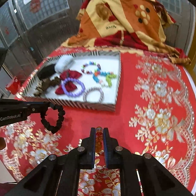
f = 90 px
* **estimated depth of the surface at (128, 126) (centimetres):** 19.0
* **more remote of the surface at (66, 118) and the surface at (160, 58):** surface at (160, 58)
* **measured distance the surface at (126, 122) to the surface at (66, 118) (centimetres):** 14.6
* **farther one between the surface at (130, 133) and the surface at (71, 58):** surface at (71, 58)
